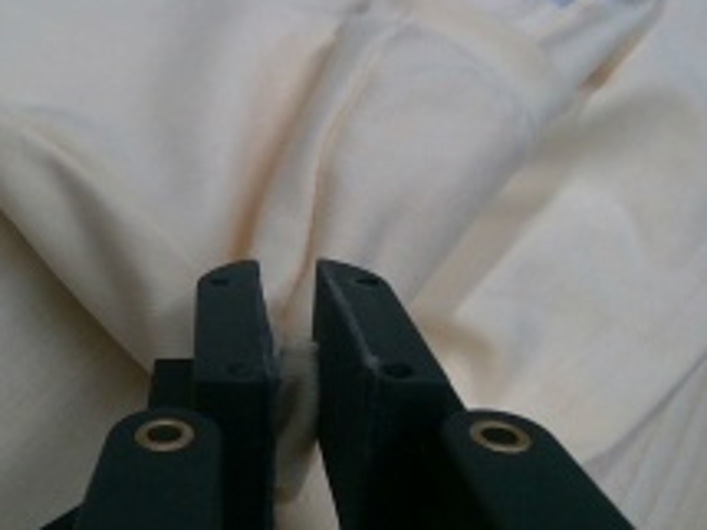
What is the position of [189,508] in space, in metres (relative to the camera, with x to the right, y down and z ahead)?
(-0.014, 0.021, 0.059)

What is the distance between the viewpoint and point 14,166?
0.119 metres

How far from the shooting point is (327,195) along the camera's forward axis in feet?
0.505

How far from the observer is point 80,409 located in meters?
0.131

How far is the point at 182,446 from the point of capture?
68 mm

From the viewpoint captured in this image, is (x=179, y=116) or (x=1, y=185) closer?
(x=1, y=185)

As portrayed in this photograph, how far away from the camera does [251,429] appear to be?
0.251 ft

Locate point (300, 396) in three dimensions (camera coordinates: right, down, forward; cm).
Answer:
(-0.7, 1.8, 9.7)

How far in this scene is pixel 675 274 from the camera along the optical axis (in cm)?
19.5

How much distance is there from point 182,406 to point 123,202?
5.0 cm

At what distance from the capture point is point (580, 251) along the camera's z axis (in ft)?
0.614

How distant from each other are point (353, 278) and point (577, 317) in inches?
3.67

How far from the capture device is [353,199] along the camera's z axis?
0.513 ft

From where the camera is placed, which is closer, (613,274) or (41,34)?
(41,34)

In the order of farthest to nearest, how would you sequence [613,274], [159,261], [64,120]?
[613,274] > [64,120] > [159,261]

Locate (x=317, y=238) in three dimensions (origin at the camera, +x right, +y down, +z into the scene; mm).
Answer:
(-8, -5, 148)

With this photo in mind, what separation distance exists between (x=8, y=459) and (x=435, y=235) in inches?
4.00

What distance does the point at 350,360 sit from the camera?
85 mm

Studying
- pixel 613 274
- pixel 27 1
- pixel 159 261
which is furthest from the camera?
pixel 613 274

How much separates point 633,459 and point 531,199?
6.4 cm

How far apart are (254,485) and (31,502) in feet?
0.217

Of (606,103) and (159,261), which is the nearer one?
(159,261)

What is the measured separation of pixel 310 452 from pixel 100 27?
0.397ft
